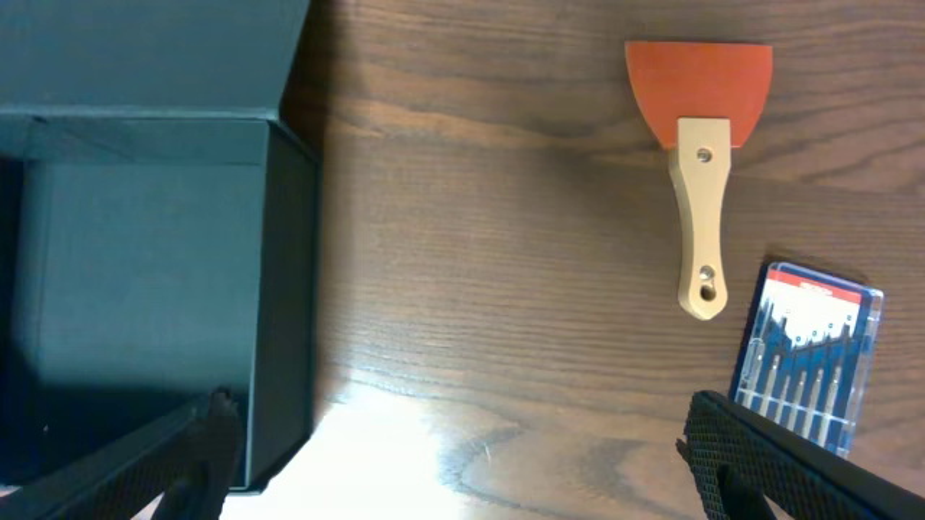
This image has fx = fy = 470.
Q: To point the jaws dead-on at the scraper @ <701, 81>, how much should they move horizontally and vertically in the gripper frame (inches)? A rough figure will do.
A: In the end effector's frame, pointing the fingers straight at the scraper @ <701, 81> calls for a shift of 6 inches to the right and 2 inches up.
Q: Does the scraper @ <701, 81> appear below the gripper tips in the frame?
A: No.
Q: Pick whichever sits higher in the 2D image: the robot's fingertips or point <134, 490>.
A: The robot's fingertips are higher in the 2D image.
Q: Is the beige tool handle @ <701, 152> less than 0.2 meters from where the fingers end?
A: no
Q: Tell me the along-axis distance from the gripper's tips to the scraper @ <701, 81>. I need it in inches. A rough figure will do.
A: Counting only the direction the gripper points, the scraper @ <701, 81> is ahead of the jaw tips by 10 inches.
